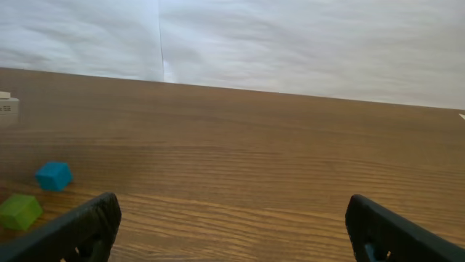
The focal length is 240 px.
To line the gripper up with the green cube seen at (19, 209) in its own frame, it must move 119 mm down.
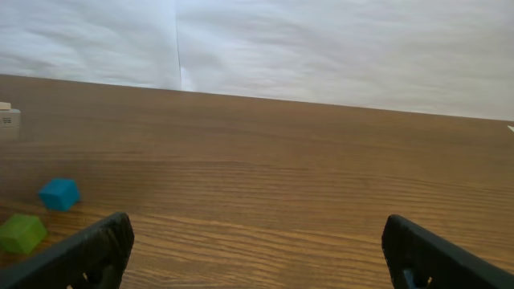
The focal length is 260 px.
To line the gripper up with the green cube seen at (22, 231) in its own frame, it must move 119 mm down.
